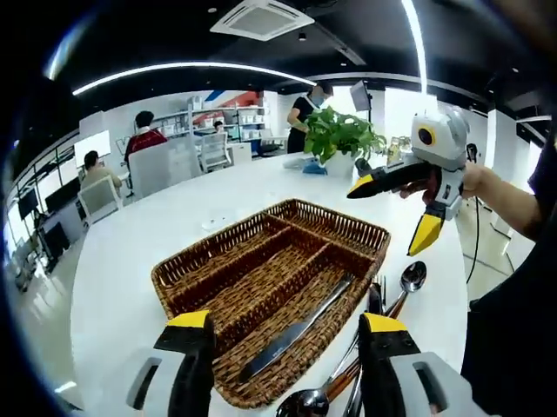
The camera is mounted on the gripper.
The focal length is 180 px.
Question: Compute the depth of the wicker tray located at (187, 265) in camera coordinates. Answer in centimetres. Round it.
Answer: approximately 28 cm

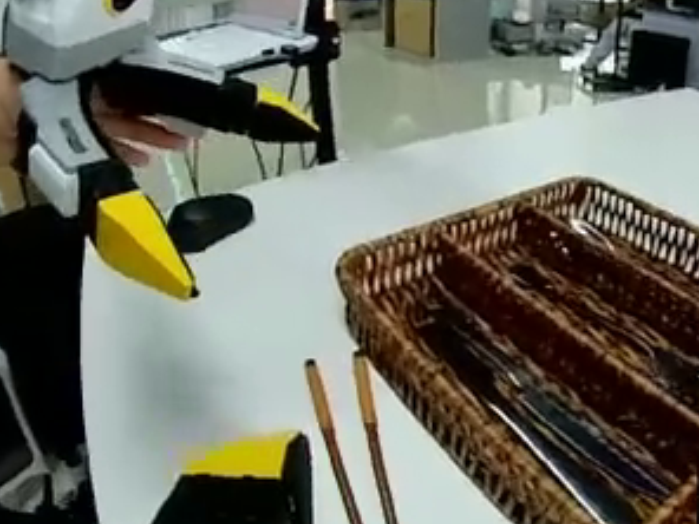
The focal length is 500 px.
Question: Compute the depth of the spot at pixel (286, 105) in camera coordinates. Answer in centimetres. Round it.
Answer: approximately 28 cm

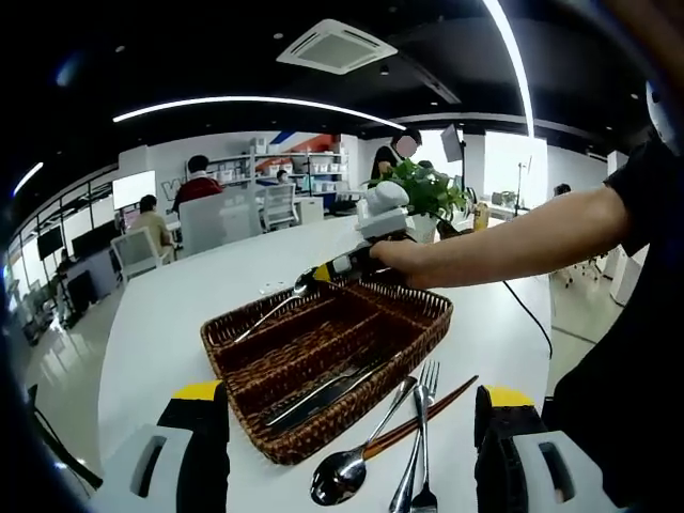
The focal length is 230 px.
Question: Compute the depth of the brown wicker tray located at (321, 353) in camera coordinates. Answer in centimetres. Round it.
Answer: approximately 28 cm

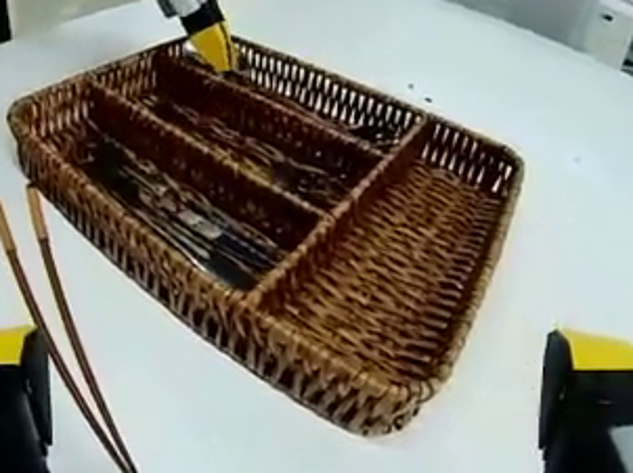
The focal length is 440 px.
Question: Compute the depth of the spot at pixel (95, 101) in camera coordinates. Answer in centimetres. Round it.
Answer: approximately 33 cm

